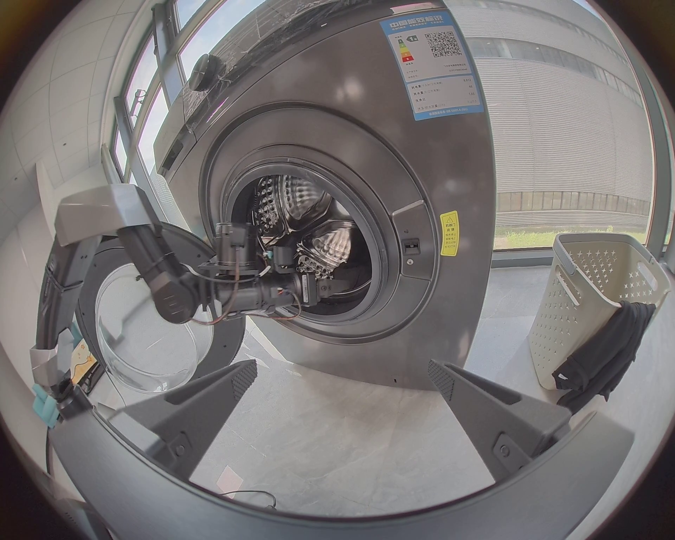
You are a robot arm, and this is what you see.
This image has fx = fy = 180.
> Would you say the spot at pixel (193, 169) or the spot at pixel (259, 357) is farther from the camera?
the spot at pixel (259, 357)
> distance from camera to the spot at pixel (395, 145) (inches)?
6.1 in
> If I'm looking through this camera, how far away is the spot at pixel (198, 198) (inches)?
12.0 in
